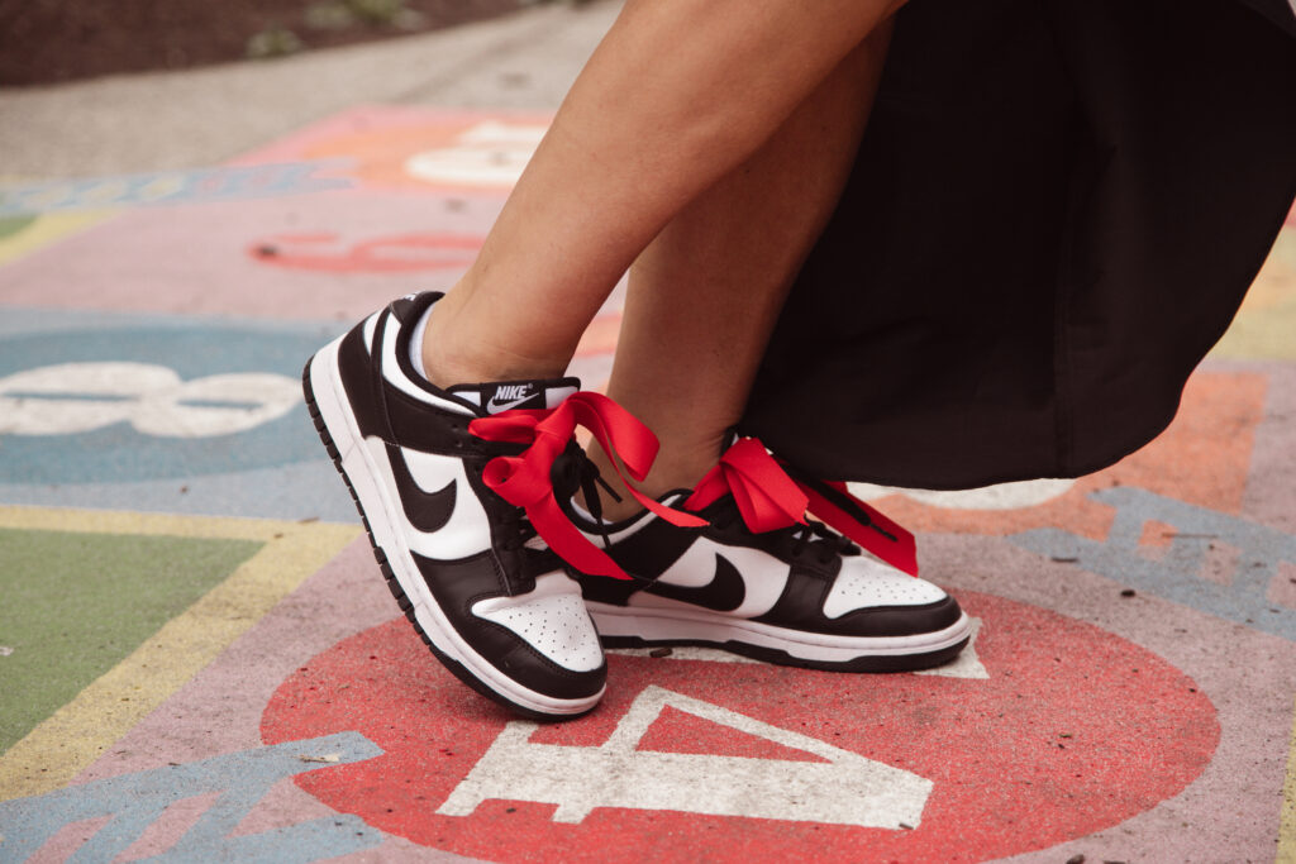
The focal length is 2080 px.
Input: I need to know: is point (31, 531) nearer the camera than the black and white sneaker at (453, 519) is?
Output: No.
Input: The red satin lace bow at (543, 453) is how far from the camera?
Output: About 119.6 cm.
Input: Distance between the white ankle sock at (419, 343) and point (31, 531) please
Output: About 39.4 cm.
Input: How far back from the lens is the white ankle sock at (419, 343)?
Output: About 123.6 cm.
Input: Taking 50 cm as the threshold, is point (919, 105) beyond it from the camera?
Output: Yes.
